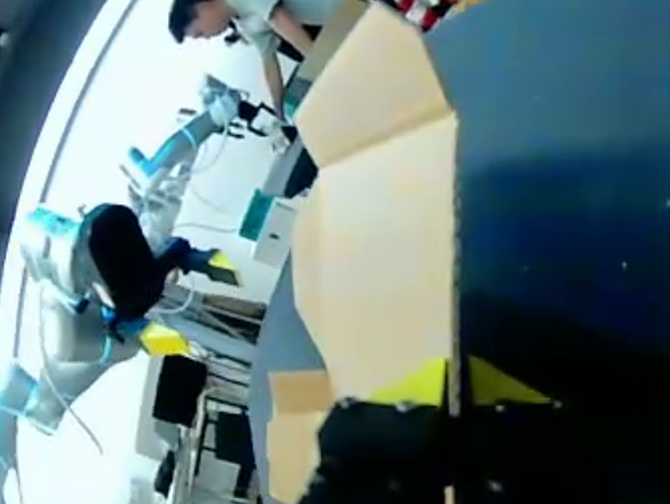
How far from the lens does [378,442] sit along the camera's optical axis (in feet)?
0.24

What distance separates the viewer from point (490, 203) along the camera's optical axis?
0.26m

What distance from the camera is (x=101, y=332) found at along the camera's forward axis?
0.35 metres

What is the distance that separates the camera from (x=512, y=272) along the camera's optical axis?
21.9 cm

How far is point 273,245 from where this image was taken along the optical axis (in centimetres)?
292.0

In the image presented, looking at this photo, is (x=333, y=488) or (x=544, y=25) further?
(x=544, y=25)

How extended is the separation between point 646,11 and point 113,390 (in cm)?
394.8

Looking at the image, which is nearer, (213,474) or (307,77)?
(307,77)

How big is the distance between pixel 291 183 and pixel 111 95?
242.8cm

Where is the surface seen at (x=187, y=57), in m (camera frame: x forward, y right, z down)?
(2.905, -1.238, -1.428)

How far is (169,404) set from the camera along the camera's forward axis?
1.86 metres

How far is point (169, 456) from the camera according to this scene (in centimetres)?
322.4

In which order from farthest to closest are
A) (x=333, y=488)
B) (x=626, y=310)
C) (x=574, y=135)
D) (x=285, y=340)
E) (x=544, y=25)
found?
1. (x=285, y=340)
2. (x=544, y=25)
3. (x=574, y=135)
4. (x=626, y=310)
5. (x=333, y=488)

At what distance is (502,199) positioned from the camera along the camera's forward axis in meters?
0.25

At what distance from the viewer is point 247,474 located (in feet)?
11.20

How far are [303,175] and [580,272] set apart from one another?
1.25m

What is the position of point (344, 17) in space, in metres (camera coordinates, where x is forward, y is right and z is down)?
(1.296, -0.006, -0.799)

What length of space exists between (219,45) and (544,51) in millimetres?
3219

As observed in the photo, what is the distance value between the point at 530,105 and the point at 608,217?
128 mm

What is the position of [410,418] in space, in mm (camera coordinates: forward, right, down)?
(78, 13, 33)

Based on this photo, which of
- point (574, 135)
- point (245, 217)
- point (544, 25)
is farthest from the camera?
point (245, 217)

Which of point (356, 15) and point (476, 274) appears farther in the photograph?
point (356, 15)

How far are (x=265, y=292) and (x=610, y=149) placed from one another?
10.280 ft
